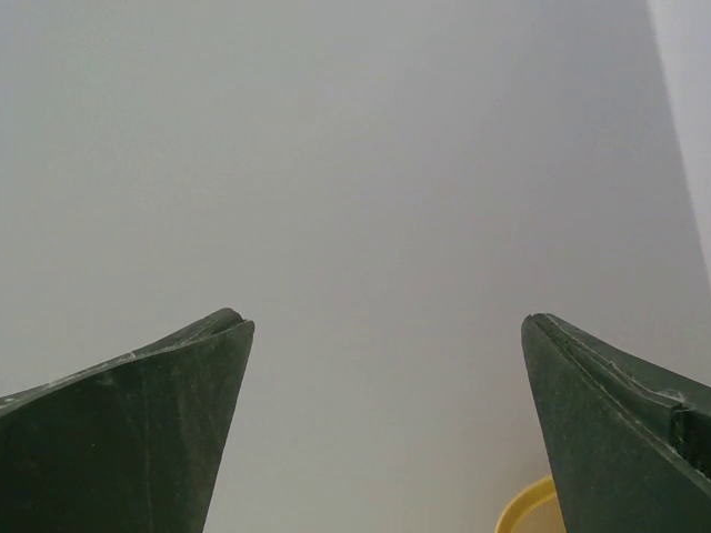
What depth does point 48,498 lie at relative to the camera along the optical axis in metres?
0.068

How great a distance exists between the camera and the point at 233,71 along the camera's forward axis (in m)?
0.443

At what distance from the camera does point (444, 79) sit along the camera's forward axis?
44.9 cm

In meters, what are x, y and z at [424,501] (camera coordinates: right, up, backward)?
(0.076, -0.257, -0.518)

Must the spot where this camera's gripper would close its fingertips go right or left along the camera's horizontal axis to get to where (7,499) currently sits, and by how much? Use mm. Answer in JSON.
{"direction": "left", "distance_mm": 52}

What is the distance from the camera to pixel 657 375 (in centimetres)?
9.0

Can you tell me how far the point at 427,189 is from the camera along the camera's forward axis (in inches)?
17.92

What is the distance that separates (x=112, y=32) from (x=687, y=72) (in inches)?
21.22

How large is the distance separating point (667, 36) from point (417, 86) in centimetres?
26.0

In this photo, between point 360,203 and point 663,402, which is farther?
point 360,203

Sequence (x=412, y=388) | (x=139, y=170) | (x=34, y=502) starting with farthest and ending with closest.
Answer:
(x=412, y=388), (x=139, y=170), (x=34, y=502)

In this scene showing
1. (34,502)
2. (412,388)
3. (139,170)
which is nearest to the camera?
(34,502)

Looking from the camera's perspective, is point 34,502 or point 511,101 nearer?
point 34,502

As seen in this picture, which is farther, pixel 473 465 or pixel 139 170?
pixel 473 465

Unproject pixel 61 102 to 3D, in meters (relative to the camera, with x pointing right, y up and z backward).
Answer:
(-0.260, 0.146, -0.443)

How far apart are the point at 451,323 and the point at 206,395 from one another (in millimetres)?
385

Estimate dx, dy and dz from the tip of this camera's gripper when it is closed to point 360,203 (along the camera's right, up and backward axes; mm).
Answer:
(-3, 77, -304)

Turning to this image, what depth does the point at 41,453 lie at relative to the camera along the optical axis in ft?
0.217

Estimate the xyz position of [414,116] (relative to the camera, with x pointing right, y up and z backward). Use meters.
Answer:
(0.057, 0.142, -0.450)

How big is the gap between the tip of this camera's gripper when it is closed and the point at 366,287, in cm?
31.6

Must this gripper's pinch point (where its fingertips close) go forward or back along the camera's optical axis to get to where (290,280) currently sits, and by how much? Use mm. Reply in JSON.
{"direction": "forward", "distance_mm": 310}

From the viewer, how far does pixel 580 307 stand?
18.97 inches

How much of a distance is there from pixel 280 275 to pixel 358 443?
19.9cm

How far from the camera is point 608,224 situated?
47.0cm

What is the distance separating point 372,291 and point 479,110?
202 mm

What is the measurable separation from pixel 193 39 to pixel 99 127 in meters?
0.116

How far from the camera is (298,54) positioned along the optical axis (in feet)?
1.456
